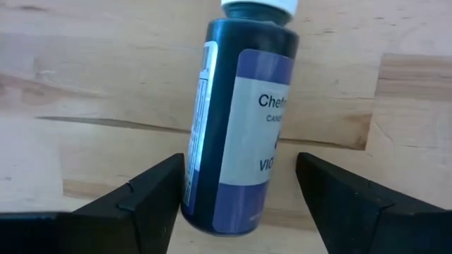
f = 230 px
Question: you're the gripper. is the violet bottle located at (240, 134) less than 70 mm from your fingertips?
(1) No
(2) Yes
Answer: (2) Yes

